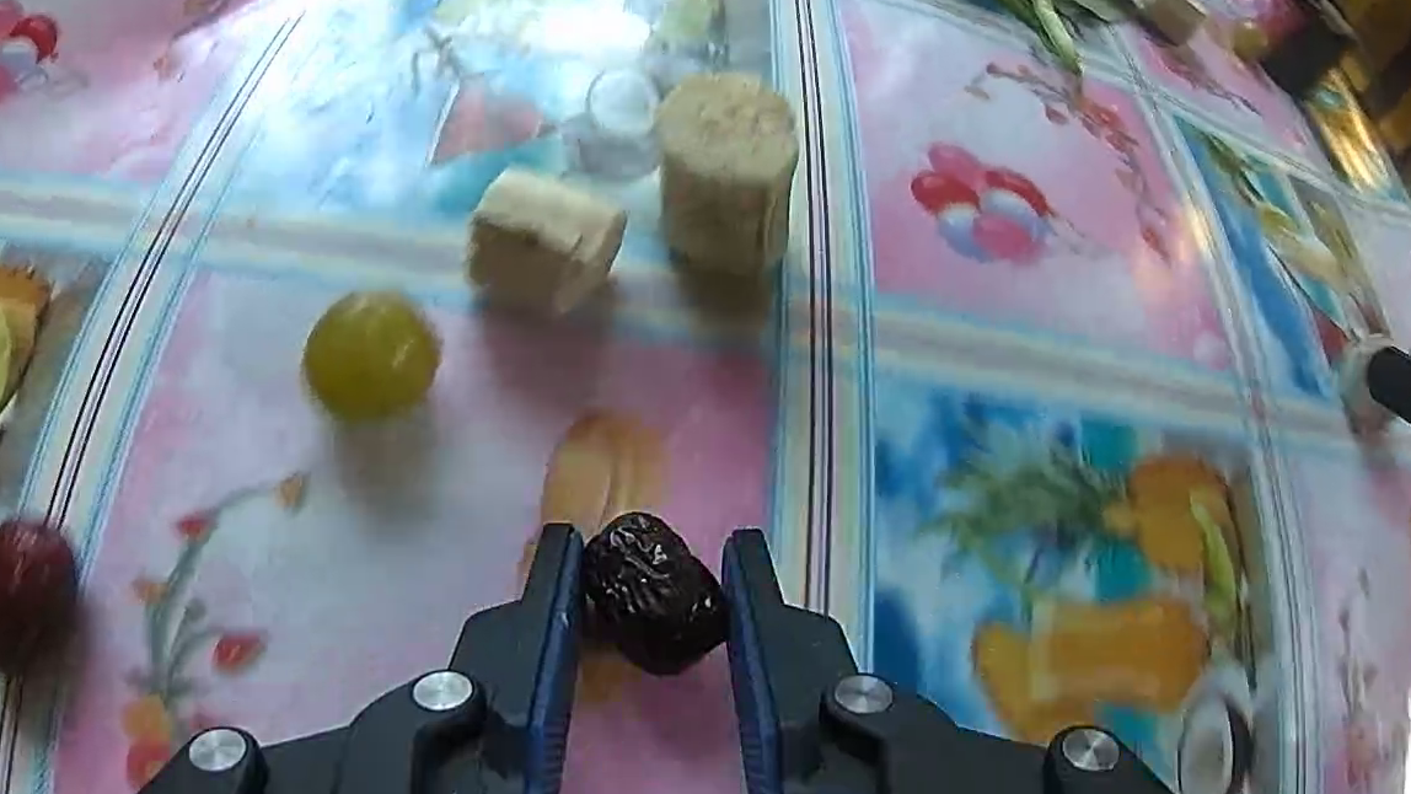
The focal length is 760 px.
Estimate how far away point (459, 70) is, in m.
0.181
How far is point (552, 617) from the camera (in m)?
0.095
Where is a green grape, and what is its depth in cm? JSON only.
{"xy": [370, 357], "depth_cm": 12.2}
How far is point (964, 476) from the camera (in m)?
0.148
